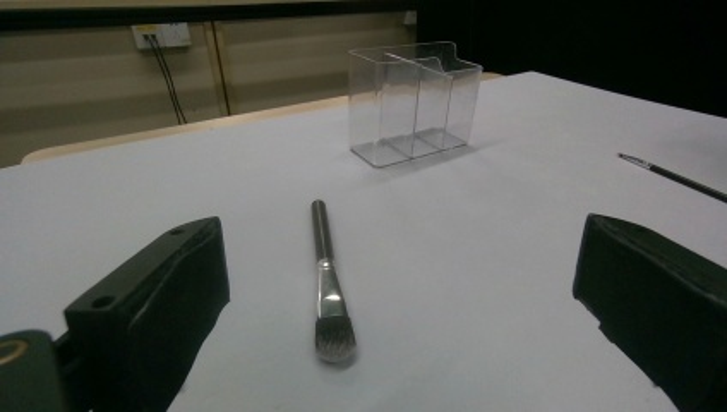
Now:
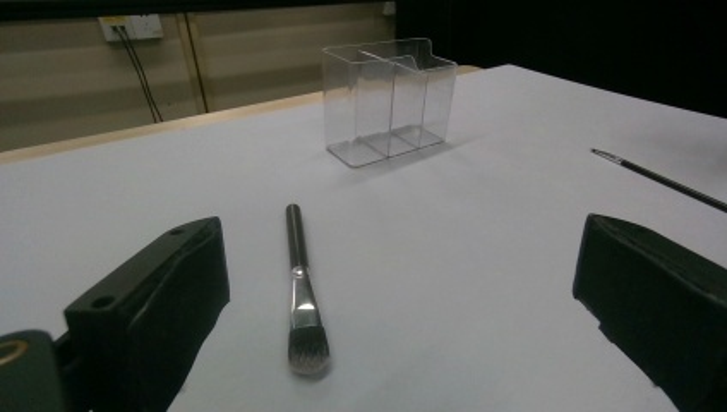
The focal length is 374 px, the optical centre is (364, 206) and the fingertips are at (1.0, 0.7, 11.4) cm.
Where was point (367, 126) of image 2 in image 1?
[392, 128]
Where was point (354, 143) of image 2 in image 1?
[378, 144]
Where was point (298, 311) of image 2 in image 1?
[325, 301]
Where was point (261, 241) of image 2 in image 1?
[286, 235]
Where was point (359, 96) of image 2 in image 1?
[384, 100]
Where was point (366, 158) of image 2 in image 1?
[389, 159]
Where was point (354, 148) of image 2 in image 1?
[378, 149]
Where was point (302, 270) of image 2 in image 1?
[328, 262]
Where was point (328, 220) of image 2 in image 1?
[352, 217]
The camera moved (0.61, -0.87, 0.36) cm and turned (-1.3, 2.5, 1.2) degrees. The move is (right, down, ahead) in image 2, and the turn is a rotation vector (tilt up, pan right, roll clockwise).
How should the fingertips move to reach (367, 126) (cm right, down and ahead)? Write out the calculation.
In image 1: (392, 128)
Lens distortion: small
Without the rotation = (392, 128) rotated by (1.3, -2.5, -1.2) degrees = (374, 119)
Shift in x = 374 − 367 = 7 px, too small to triangulate
Estimated depth ≈ 34.6 cm
Right of the camera = (x − centre x) × depth ÷ focal length = (367 − 364) × 34.6 ÷ 374 = 0.3 cm
Down from the camera = (y − centre y) × depth ÷ focal length = (126 − 206) × 34.6 ÷ 374 = -7.4 cm
Offset = (right, down, depth) − fingertips = (0.3, -7.4, 34.6) − (1.0, 0.7, 11.4) = (-0.7, -8.1, 23.2) cm
Between the fingers? no
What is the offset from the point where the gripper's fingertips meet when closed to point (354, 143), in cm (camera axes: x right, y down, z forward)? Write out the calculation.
In image 1: (378, 144)
Lens distortion: small
Without the rotation = (378, 144) rotated by (1.3, -2.5, -1.2) degrees = (360, 135)
Shift in y = 135 − 143 = -8 px, too small to triangulate
Estimated depth ≈ 34.9 cm
Right of the camera = (x − centre x) × depth ÷ focal length = (354 − 364) × 34.9 ÷ 374 = -0.9 cm
Down from the camera = (y − centre y) × depth ÷ focal length = (143 − 206) × 34.9 ÷ 374 = -5.9 cm
Offset = (right, down, depth) − fingertips = (-0.9, -5.9, 34.9) − (1.0, 0.7, 11.4) = (-1.9, -6.6, 23.5) cm
Between the fingers? no
